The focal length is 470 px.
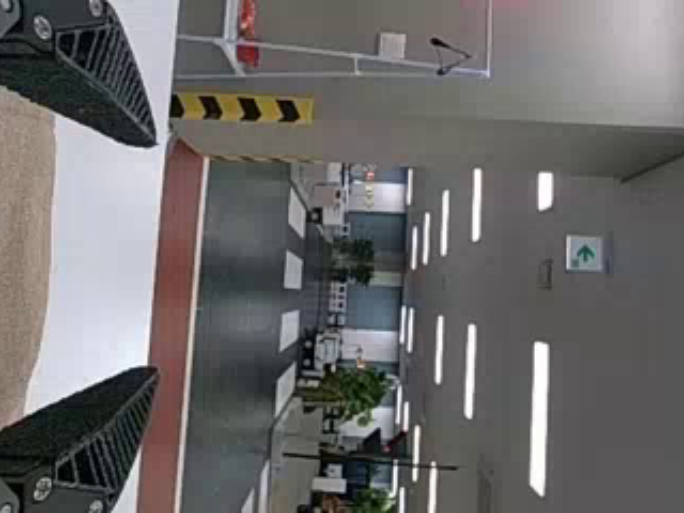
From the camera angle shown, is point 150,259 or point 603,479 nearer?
point 150,259

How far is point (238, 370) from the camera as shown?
4.461 metres

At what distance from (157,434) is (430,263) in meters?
6.614

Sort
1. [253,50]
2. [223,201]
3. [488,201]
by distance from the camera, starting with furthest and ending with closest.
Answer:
[488,201], [223,201], [253,50]

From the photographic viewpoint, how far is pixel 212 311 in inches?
142.19

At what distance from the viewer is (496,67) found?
215.5 centimetres

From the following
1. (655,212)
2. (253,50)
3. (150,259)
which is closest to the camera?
(150,259)

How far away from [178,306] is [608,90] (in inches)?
102.12

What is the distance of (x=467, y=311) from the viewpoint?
6.705 m

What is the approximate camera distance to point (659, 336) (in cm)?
244.7

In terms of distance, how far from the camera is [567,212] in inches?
143.98

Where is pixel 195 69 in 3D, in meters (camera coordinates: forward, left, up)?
(2.175, 0.692, 0.885)

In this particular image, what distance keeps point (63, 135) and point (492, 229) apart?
18.889ft

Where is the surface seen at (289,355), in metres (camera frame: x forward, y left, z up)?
(7.515, 0.849, -1.608)

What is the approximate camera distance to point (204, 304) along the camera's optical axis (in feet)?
11.236

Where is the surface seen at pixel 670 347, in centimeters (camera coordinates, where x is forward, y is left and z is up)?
(235.4, -166.8, -46.2)

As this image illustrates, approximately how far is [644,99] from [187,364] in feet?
9.760

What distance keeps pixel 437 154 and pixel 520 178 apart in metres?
2.559

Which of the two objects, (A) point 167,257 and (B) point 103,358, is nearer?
(B) point 103,358

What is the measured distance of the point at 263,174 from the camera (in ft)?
16.579

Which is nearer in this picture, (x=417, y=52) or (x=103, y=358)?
(x=103, y=358)

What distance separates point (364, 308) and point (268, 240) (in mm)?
4449

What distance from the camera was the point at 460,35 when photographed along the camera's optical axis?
2.177 metres
